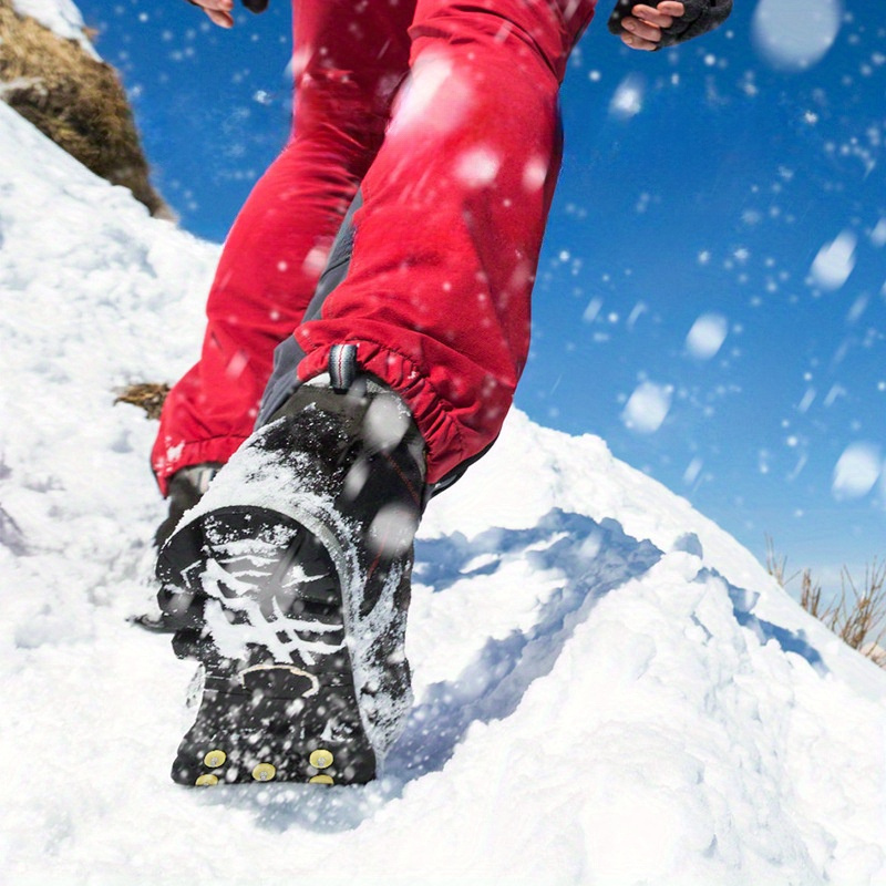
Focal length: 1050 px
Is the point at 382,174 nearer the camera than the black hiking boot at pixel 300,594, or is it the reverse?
The black hiking boot at pixel 300,594.
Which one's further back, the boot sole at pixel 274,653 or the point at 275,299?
The point at 275,299.
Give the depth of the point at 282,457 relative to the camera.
21.0 inches.
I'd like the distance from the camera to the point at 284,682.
21.4 inches.
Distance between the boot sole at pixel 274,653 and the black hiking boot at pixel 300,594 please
1.7 inches.
